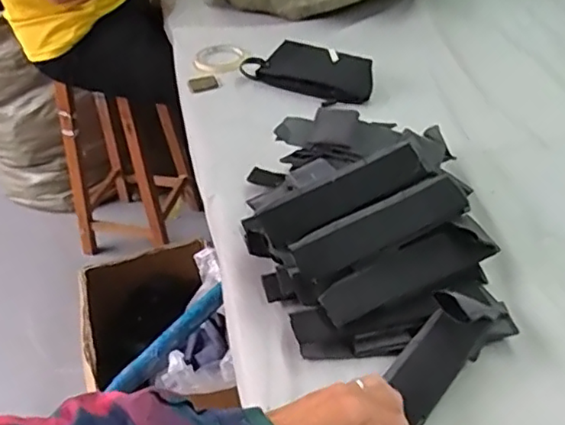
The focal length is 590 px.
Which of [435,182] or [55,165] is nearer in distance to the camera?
[435,182]

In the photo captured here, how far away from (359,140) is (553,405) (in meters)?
0.328

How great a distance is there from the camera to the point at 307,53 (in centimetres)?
97.5

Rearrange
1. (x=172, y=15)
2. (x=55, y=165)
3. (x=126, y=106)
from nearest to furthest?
(x=172, y=15)
(x=126, y=106)
(x=55, y=165)

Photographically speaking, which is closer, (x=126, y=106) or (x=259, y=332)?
(x=259, y=332)

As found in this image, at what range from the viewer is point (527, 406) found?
0.499 m

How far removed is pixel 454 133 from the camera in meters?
0.822

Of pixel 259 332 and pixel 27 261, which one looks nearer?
pixel 259 332

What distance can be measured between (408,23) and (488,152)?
443mm

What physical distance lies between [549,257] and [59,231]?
1.534m

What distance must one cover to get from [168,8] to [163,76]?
20.7 cm

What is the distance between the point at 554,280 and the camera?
620mm

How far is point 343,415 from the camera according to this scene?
1.343ft

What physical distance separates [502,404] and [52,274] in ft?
5.066

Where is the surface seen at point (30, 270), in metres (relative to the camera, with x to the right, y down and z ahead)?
(-0.754, 0.175, 1.769)

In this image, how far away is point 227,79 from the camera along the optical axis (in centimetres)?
99.4

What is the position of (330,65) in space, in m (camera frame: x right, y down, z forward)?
(0.076, -0.235, 0.946)

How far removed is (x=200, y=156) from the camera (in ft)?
2.686

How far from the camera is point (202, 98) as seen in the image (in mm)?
963

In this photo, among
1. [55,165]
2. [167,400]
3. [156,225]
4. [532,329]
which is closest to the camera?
[167,400]

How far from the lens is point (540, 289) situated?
0.606m

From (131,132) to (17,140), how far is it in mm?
479

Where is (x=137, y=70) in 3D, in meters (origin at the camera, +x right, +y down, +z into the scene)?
(-0.348, -0.341, 1.425)
